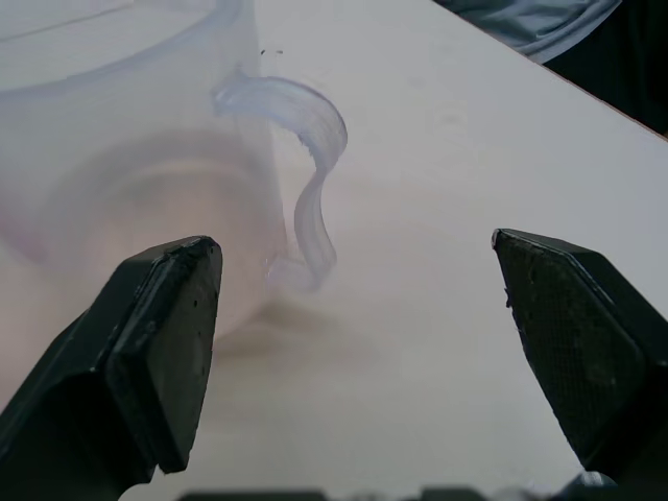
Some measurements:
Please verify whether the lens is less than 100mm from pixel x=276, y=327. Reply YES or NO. NO
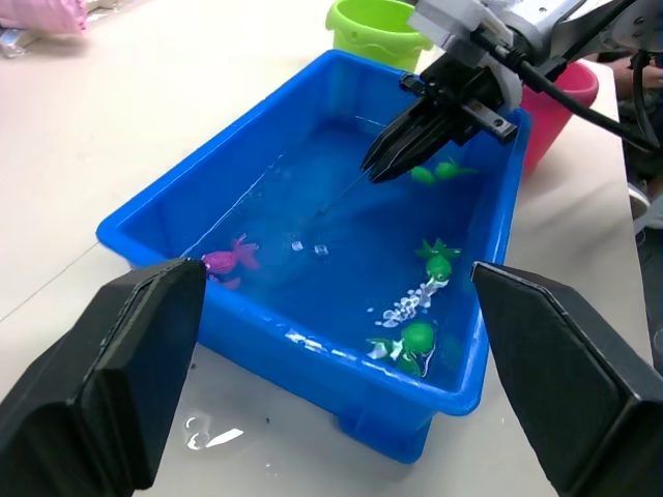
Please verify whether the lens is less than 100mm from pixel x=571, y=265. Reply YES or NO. NO
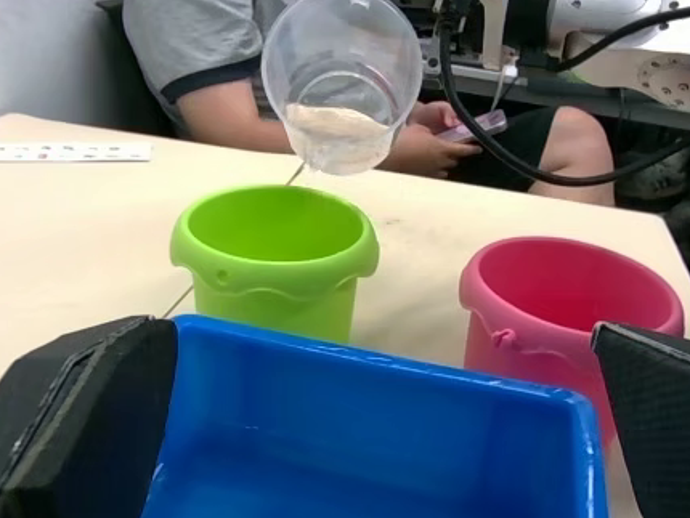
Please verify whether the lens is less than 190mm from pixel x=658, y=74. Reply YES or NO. NO
